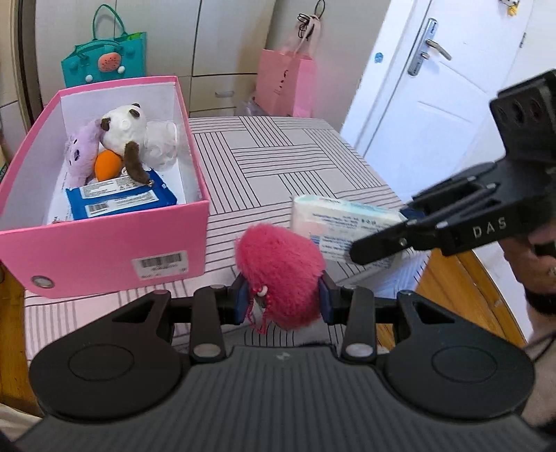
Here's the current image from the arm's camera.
Range to point 414,88? -> 73.1 centimetres
For the log: distance between the open pink box at 104,254 and the white-and-brown panda plush at 125,134? -> 18.4 centimetres
Let me know how far beyond the open pink box at 104,254 the pink paper bag at 287,87 sits along the viewing direction. -> 69.1 centimetres
Kindly provide the distance between the blue packet at 122,200 and the fuzzy pink plush ball at 281,276. -> 23.3 centimetres
Which has the larger distance to the camera, the teal tote bag at 104,64 or the lilac plush at 82,153? -> the teal tote bag
Who's closer to the camera, the fuzzy pink plush ball at 281,276 or the white-and-brown panda plush at 125,134? -> the fuzzy pink plush ball
Would you say the orange ball at 108,165 or the striped tabletop at 285,163 is farther from the camera? -> the striped tabletop
Determine whether the blue packet at 122,200 is located at a distance greater than 20 centimetres from the camera. Return a boolean. -> true
